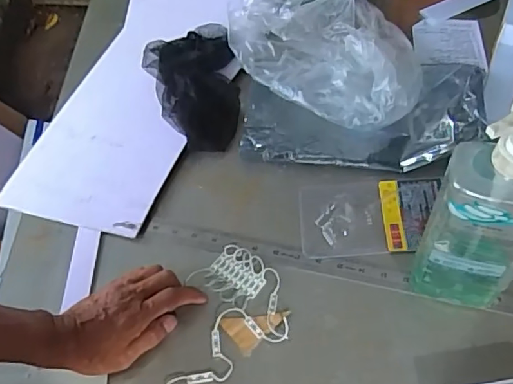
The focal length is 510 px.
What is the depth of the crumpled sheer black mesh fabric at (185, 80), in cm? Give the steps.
Edges: (207, 24), (206, 152)
Real size ≈ 18.4 cm
Apparent size = √((207 − 206)² + (152 − 24)²) = 128 px
Distance from the camera = focal length × real size ÷ apparent size = 510 × 18.4 ÷ 128 = 73.3 cm
